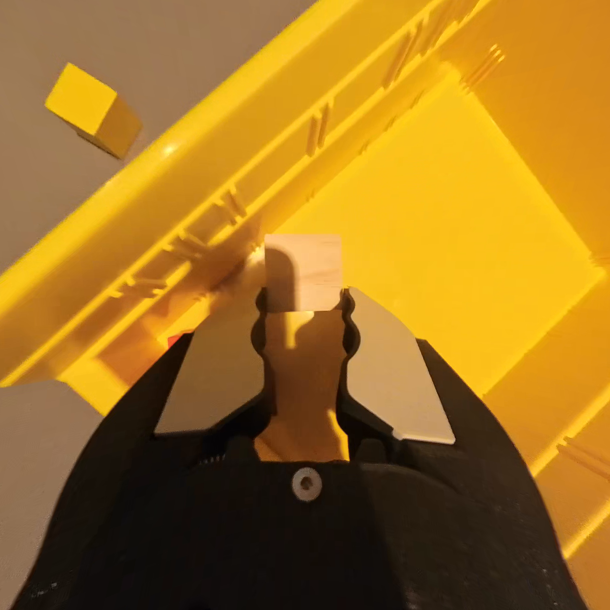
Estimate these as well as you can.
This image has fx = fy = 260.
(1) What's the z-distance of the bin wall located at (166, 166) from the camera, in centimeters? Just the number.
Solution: 6.2
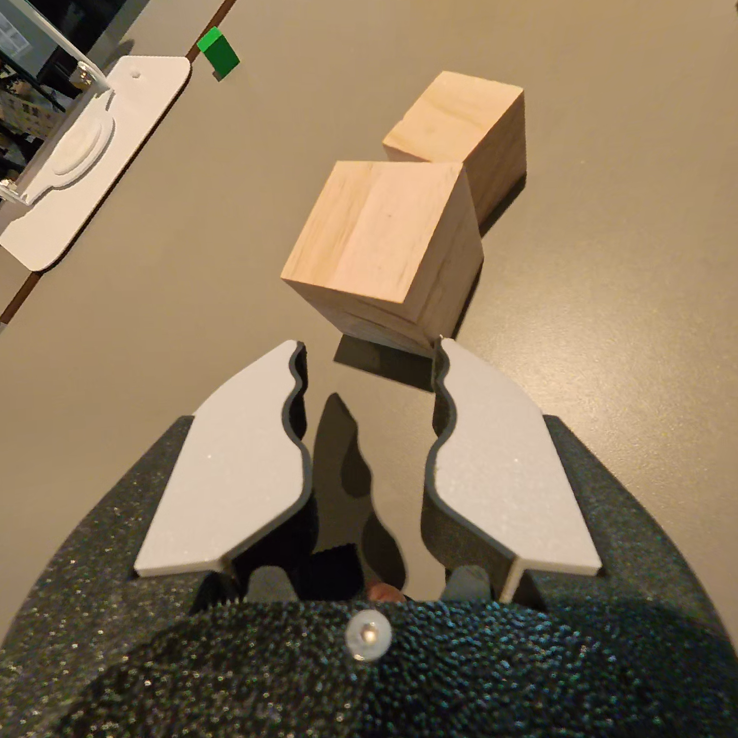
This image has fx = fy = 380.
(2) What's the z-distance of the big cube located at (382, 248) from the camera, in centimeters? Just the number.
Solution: 12.2
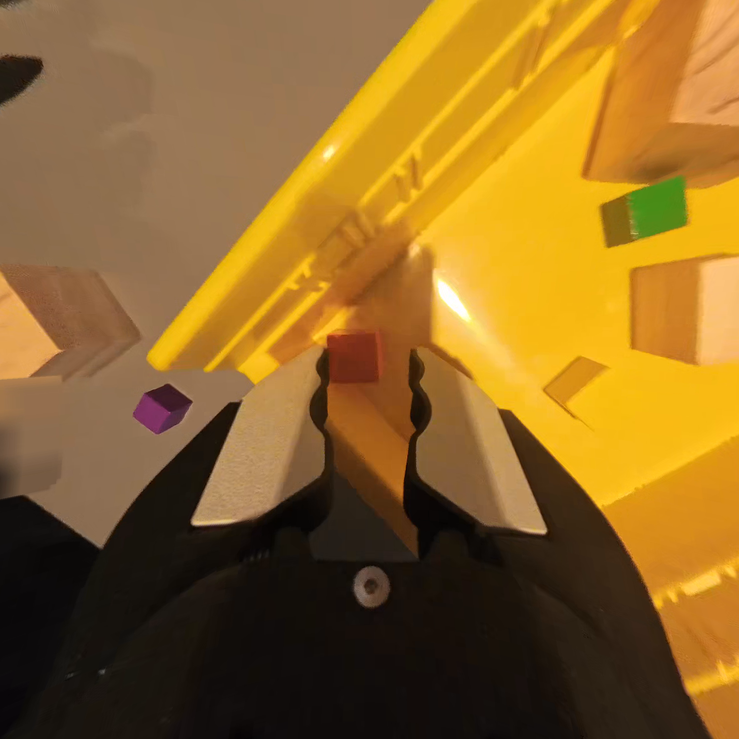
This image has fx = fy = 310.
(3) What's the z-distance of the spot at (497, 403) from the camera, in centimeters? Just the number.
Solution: 17.5
